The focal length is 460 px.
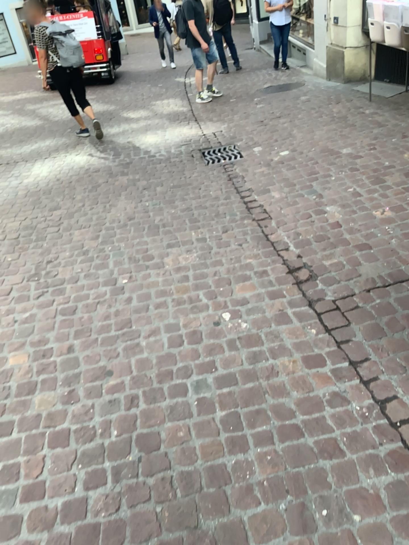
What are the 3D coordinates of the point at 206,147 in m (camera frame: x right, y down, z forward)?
(0.03, -1.23, 4.69)

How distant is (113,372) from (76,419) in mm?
274

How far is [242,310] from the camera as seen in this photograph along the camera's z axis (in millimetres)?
2324

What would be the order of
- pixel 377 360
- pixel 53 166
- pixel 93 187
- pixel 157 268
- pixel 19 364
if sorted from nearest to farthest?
1. pixel 377 360
2. pixel 19 364
3. pixel 157 268
4. pixel 93 187
5. pixel 53 166

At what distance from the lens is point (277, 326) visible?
7.21 ft

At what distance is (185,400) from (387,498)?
80cm

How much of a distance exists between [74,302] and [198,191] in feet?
5.21

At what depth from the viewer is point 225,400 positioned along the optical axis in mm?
1845

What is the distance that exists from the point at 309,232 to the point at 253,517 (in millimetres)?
1868

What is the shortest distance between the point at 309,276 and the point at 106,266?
124 centimetres

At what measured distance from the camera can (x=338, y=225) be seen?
2904 millimetres

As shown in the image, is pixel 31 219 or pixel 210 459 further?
pixel 31 219

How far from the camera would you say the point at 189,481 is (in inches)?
61.2

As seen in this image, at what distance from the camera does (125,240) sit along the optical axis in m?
3.12

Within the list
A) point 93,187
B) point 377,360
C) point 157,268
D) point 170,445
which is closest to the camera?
point 170,445

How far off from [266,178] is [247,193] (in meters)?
0.30

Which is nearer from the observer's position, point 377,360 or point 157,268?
point 377,360

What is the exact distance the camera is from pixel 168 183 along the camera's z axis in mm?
3957

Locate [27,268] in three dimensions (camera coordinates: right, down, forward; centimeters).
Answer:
(-113, 1, 294)

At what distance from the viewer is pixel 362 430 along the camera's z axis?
1.65 m

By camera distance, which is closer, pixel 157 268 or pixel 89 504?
pixel 89 504

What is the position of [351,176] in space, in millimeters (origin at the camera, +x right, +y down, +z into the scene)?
(1131, -688, 3484)

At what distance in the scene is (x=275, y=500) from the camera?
147 cm
